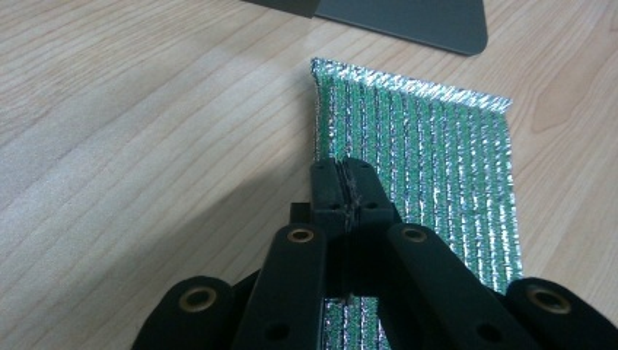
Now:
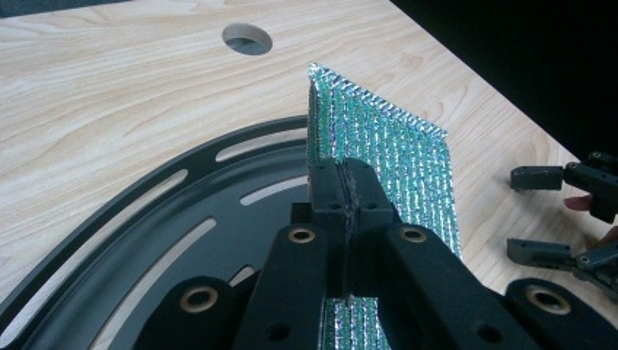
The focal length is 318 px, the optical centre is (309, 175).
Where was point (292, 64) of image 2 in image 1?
out of view
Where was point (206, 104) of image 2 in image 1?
out of view
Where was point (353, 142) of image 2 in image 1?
moved
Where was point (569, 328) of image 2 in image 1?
on the gripper
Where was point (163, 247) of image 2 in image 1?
out of view
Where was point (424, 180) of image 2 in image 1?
moved
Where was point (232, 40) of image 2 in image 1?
out of view
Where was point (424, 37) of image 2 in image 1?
out of view
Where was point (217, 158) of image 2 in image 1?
out of view
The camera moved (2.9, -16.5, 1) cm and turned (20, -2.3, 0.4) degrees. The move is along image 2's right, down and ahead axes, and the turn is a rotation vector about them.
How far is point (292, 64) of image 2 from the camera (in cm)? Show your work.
Same point in image 1: out of view, so can't triangulate
Estimated depth ≈ 31.3 cm
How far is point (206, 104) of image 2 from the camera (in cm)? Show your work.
Same point in image 1: out of view, so can't triangulate
Estimated depth ≈ 25.7 cm
